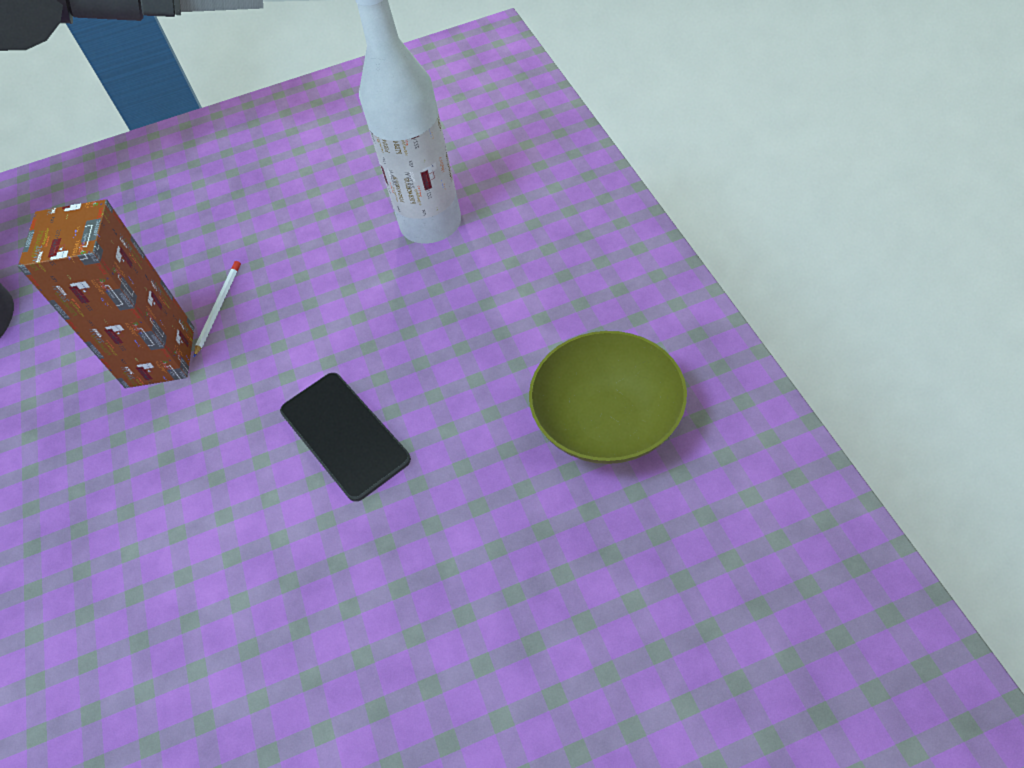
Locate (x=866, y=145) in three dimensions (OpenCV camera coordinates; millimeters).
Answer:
(973, -654, 2244)

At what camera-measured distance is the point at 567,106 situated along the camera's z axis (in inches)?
42.78

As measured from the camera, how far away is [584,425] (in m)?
0.795

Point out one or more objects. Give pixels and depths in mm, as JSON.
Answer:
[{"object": "phone", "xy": [345, 436], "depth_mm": 814}, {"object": "pencil", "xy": [217, 307], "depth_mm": 938}]

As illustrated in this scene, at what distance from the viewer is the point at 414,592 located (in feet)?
2.365

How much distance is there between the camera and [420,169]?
88.1 cm

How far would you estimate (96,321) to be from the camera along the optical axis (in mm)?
803

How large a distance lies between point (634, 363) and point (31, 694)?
618mm

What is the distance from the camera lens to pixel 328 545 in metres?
0.757

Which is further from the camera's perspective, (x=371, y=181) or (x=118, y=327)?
(x=371, y=181)

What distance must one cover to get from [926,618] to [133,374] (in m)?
0.795

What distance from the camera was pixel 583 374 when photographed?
81.9 centimetres

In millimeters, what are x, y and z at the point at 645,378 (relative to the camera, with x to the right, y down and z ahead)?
(131, -5, 805)

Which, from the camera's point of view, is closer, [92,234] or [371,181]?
[92,234]

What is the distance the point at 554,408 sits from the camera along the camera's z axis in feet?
2.619

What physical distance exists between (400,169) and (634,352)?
321mm

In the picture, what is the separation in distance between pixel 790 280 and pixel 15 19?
5.484 ft

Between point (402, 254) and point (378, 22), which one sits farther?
point (402, 254)
